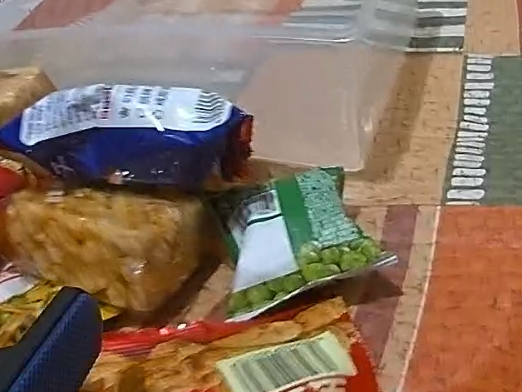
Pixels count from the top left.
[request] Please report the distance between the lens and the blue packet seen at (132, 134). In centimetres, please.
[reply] Around 17.5 centimetres
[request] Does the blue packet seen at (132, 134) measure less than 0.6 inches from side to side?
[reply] No
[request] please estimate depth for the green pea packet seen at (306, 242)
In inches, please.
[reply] Around 6.6 inches
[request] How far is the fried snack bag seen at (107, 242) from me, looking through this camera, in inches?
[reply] Around 6.4 inches
